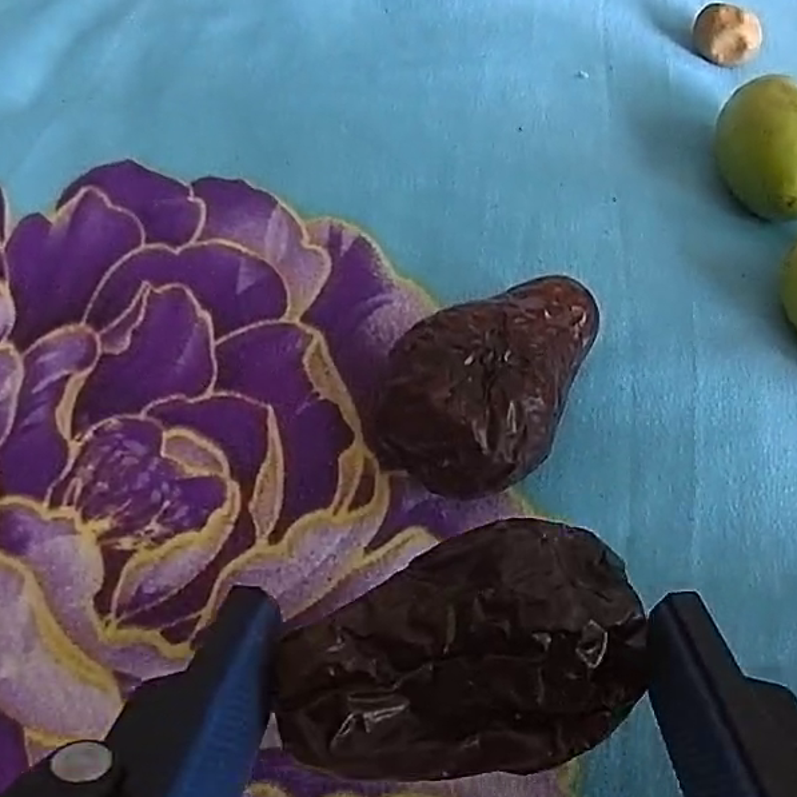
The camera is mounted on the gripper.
Measured end to end, the wrinkled dark-brown fruit at (503, 656) is approximately 5.2 cm.
